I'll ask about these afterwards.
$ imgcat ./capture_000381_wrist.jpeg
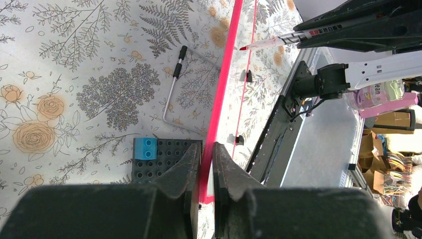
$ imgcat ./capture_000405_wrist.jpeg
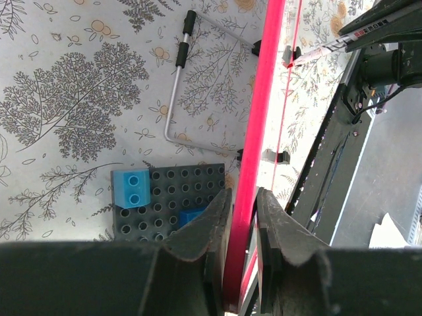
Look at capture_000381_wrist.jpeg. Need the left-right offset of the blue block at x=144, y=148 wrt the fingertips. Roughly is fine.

Something like 10 cm to the left.

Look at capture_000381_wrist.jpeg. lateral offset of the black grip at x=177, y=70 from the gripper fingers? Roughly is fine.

Probably 6 cm to the left.

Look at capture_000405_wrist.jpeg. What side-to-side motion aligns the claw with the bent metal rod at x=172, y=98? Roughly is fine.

It comes to 8 cm to the left.

